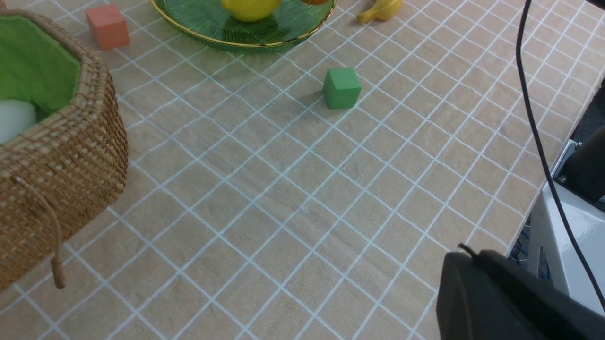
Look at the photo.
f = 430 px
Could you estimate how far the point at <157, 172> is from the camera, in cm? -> approx. 45.8 centimetres
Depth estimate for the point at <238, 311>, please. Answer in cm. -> approx. 38.5 centimetres
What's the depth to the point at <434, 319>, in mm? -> approx. 413 millimetres
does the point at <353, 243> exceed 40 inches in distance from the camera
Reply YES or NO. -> NO
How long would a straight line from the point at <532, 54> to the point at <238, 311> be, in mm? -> approx. 625 millimetres
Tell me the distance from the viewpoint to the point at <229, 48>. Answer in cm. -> approx. 54.9 centimetres
